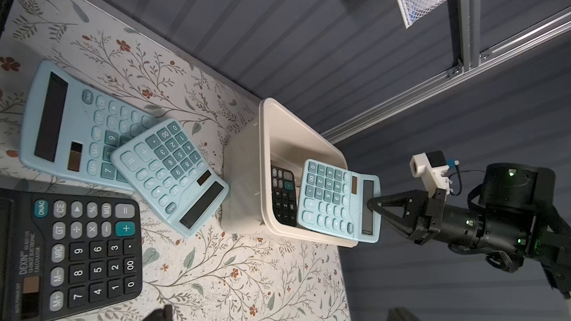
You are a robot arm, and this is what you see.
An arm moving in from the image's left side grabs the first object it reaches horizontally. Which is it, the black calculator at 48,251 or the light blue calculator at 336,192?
the black calculator
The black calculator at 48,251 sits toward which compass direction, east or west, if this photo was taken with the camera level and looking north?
west
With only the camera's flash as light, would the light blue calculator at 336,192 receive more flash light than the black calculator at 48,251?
no
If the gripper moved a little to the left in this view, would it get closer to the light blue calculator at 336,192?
no
